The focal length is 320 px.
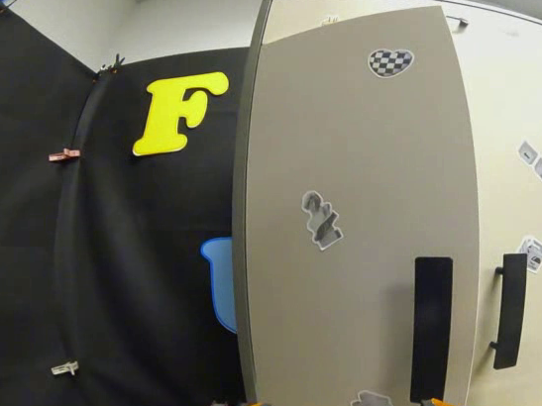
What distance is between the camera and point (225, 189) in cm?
92.6

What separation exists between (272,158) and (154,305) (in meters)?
0.73

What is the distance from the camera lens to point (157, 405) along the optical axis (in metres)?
0.79

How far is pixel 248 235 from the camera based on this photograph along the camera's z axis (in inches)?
14.66

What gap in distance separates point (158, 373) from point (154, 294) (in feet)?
0.94

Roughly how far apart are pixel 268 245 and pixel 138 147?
31.38 inches

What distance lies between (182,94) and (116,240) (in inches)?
21.95

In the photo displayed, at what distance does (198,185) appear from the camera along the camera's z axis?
36.70 inches

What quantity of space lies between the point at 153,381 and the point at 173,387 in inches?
2.84

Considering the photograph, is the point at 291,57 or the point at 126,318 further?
the point at 126,318

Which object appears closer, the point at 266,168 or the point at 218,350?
the point at 266,168

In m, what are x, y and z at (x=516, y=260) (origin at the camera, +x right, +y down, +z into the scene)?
(0.176, 0.041, 0.175)

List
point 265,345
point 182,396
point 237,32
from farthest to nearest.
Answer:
1. point 237,32
2. point 182,396
3. point 265,345

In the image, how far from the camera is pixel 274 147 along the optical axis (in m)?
0.36

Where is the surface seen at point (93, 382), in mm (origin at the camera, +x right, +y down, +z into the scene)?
(-635, 597, 763)

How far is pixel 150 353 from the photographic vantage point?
0.83 meters

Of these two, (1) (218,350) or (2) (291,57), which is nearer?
(2) (291,57)

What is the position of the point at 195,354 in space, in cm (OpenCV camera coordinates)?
(-25.4, 49.6, 84.3)

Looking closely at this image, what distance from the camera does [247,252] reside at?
36.9 cm

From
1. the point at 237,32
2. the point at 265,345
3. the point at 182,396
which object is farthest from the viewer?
the point at 237,32

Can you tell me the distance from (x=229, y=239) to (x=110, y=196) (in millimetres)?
422

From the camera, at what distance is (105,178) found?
0.93 metres

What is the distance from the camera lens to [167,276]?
0.89 m
